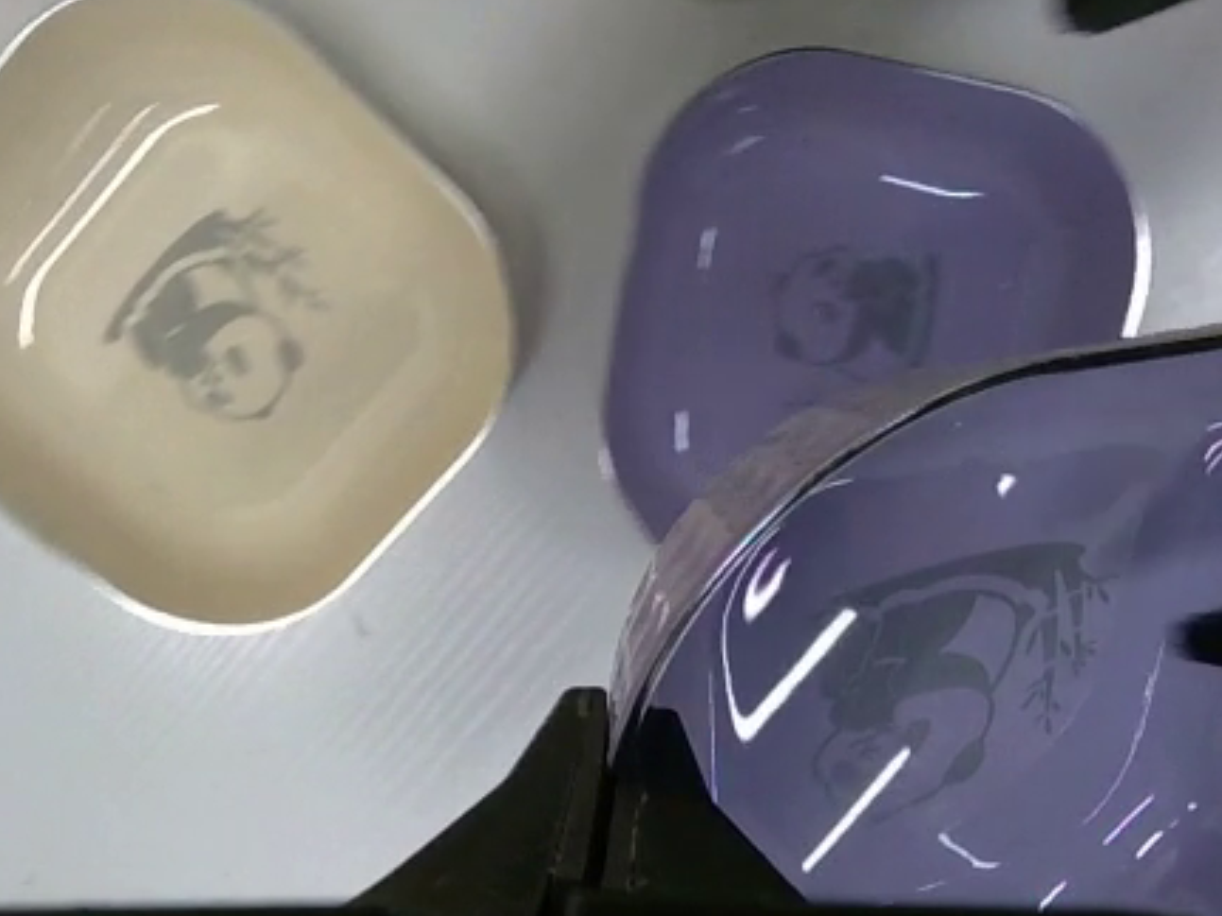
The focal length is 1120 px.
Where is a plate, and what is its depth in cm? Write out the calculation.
Position in the image: (185, 307)
Opposite edges: (6, 508), (367, 108)
Apparent size = √((367 − 6)² + (508 − 108)²) = 539 px
Actual size ≈ 14.4 cm
Depth = focal length × actual size ÷ apparent size = 1120 × 14.4 ÷ 539 = 29.9 cm
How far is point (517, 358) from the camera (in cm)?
32.8
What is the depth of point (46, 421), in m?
0.313
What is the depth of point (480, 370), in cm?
31.9
